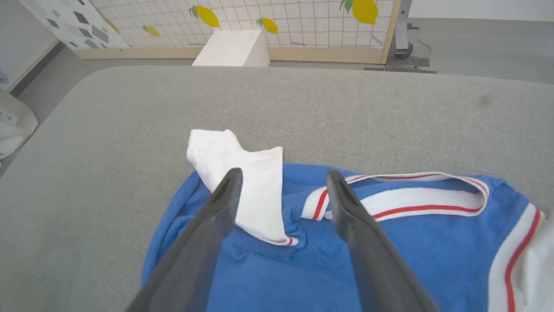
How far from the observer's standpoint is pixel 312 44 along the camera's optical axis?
2.655 ft

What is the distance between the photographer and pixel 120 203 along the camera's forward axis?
28.5 cm

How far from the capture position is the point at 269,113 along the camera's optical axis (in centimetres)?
31.2

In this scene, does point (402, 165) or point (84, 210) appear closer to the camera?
point (402, 165)

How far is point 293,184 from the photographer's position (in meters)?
0.233

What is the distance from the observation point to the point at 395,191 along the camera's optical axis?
0.194 m

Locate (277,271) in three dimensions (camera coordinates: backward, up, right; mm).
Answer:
(-185, -102, 0)

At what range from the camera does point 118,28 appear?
1004 millimetres

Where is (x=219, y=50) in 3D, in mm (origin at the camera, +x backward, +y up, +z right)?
(-809, 395, -220)

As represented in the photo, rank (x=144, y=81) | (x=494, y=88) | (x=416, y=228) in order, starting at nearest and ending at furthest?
1. (x=416, y=228)
2. (x=494, y=88)
3. (x=144, y=81)

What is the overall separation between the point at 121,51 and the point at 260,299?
1.468m

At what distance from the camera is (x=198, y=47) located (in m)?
0.979

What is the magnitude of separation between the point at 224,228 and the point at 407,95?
30.7 cm

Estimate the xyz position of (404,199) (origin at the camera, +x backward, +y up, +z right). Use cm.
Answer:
(-19.3, -4.0, 11.6)

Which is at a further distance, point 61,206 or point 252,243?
point 61,206

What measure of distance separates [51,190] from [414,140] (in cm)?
54.1

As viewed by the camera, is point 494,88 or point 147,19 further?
point 147,19

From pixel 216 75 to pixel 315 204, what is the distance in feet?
1.039

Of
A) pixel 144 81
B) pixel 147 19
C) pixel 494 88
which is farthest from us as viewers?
pixel 147 19

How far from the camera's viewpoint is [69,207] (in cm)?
30.5

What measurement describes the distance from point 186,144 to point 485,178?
34.9 cm

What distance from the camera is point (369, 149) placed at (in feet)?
0.828

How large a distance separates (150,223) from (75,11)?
4.372 feet
